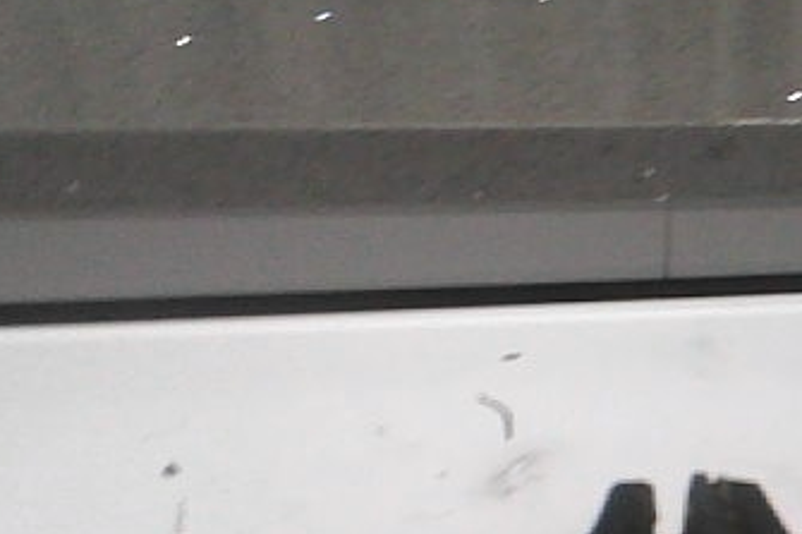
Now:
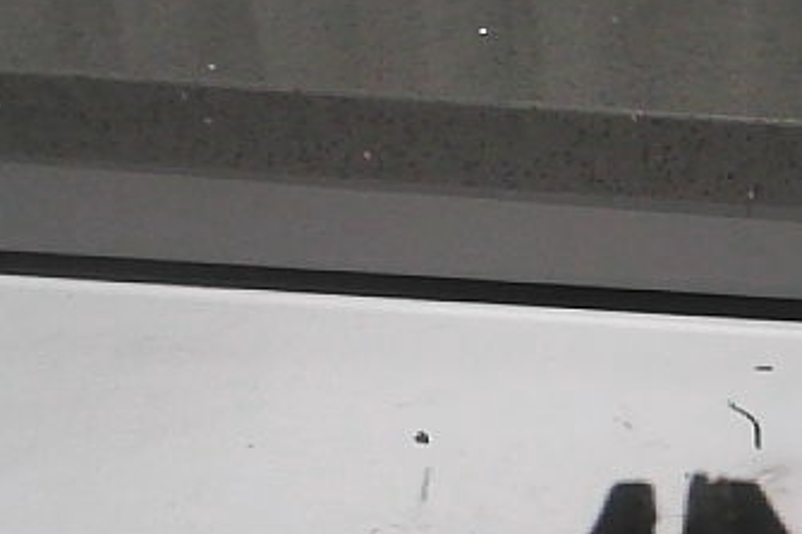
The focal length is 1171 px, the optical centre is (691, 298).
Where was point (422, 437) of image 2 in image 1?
[172, 468]
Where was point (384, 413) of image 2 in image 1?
[129, 448]
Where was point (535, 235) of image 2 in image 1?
[268, 249]
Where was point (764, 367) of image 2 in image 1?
[511, 356]
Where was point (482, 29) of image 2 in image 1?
[187, 38]
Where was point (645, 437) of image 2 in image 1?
[400, 440]
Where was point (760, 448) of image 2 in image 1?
[510, 439]
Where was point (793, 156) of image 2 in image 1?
[518, 154]
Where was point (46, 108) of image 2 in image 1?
out of view
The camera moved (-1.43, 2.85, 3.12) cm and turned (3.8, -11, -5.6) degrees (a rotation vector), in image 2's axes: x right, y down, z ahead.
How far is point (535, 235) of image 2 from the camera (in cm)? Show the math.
Match in image 1: (268, 249)
Lens distortion: small
Corrected for the turn = (268, 249) rotated by (-3.8, 11, 5.6) degrees = (511, 299)
Disparity in y = 299 - 235 = 64 px
Pixels from centre = 299 - 298 = 1 px
Depth = (focal length * move down - pixels from centre * move ahead) / disparity = (1171 * 2.85 - 1 * 3.12) / 64 = (3337.35 - 3.12) / 64 = 3334.23 / 64 = 52.1 cm
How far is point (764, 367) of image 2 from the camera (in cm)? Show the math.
Match in image 1: (511, 356)
Lens distortion: small
Corrected for the turn = (511, 356) rotated by (-3.8, 11, 5.6) degrees = (728, 426)
Disparity in y = 426 - 367 = 59 px
Pixels from centre = 426 - 298 = 128 px
Depth = (focal length * move down - pixels from centre * move ahead) / disparity = (1171 * 2.85 - 128 * 3.12) / 59 = (3337.35 - 399.36) / 59 = 2937.99 / 59 = 49.8 cm
